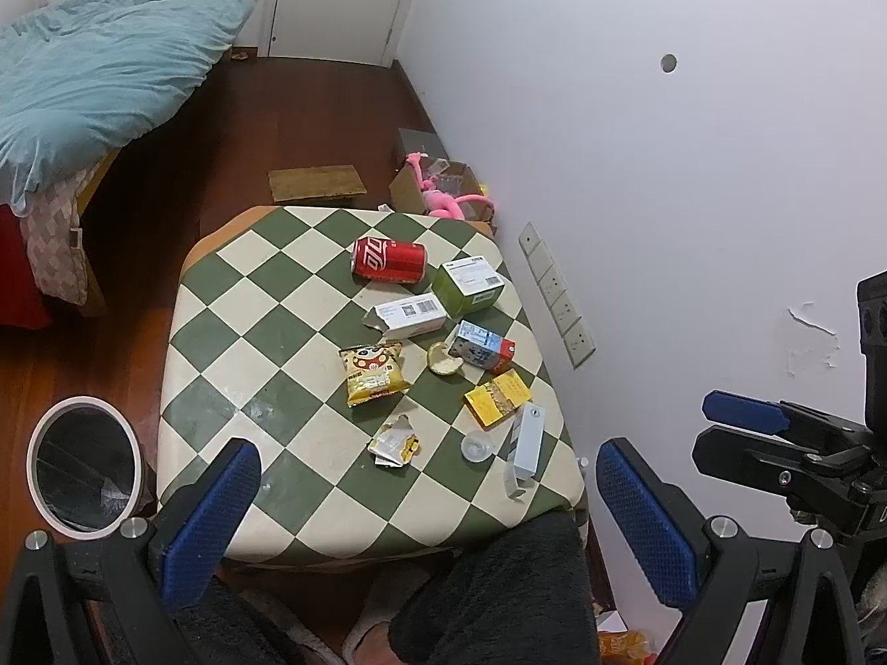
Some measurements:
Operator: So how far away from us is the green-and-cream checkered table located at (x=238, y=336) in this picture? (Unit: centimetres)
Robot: 52.5 cm
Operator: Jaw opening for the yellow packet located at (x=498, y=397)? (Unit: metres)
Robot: 0.062 m
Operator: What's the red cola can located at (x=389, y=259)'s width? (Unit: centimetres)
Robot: 6.7 cm
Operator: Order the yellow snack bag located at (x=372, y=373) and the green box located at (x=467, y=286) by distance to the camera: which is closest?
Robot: the yellow snack bag
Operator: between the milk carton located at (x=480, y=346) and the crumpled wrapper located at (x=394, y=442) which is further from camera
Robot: the milk carton
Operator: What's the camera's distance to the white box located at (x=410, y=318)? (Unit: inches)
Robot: 23.2 in
